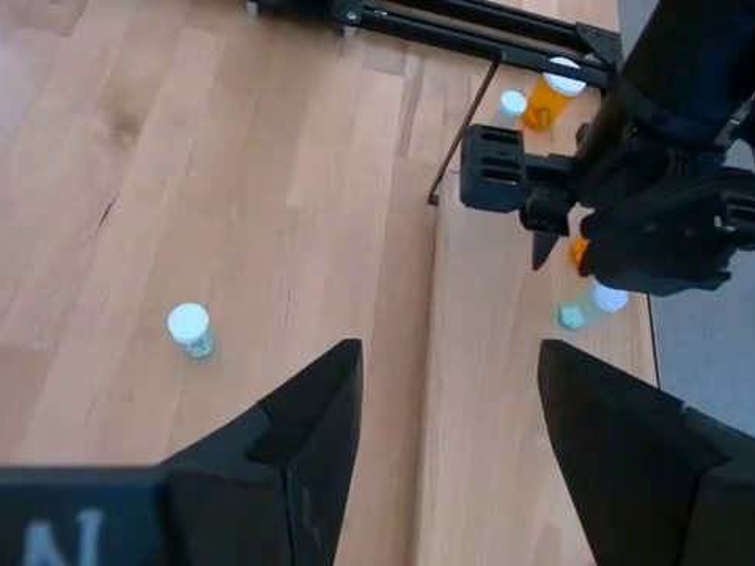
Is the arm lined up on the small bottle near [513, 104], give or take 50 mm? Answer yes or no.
no
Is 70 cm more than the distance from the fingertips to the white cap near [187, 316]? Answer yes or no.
yes
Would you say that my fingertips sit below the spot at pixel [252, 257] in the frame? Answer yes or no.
yes
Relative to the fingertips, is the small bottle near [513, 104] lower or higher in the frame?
higher
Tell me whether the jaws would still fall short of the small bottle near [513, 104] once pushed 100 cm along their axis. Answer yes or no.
no
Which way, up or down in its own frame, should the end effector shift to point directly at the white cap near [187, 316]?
down
